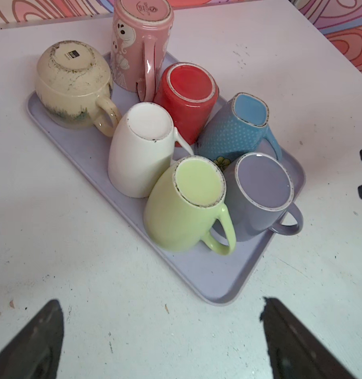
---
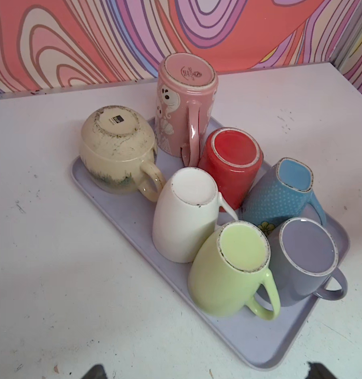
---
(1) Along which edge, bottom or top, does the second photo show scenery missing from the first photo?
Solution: Top.
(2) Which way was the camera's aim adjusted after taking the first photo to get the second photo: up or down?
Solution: Up.
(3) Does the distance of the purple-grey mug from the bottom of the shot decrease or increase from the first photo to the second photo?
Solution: Decrease.
